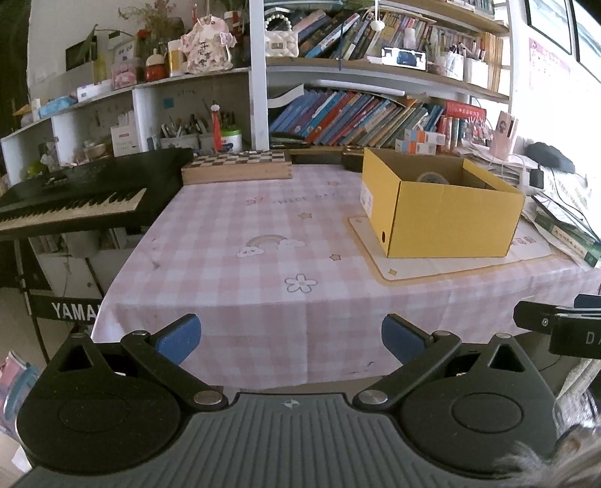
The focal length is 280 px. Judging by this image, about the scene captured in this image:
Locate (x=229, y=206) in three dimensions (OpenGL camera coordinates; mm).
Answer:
(-122, 86, -555)

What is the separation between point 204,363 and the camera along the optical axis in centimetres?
36.8

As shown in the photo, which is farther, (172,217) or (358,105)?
(358,105)

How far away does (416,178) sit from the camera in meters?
0.53

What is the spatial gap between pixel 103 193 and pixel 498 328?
0.96m

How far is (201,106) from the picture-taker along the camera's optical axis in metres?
0.93

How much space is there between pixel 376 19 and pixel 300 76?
360 millimetres

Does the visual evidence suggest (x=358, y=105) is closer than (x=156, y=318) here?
No

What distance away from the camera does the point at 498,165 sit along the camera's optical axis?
0.67 meters

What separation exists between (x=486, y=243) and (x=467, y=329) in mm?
141

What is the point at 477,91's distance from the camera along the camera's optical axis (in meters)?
0.70

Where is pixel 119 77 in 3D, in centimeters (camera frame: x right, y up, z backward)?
(-56.7, 57.3, -67.4)

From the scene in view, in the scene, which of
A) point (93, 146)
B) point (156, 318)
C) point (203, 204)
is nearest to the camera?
point (156, 318)

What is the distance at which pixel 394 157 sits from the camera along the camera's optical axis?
50.8 centimetres

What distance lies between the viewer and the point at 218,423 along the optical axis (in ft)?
0.17

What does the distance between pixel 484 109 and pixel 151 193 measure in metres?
1.22

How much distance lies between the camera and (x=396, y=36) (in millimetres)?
678

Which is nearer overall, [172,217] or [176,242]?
[176,242]

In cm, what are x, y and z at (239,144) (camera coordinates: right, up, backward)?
(-16.4, 33.7, -85.0)

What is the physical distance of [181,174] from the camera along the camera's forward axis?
2.245 ft

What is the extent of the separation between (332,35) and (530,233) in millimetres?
764

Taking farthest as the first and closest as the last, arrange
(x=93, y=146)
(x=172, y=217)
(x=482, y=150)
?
(x=93, y=146), (x=482, y=150), (x=172, y=217)

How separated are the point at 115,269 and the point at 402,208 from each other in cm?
116.1
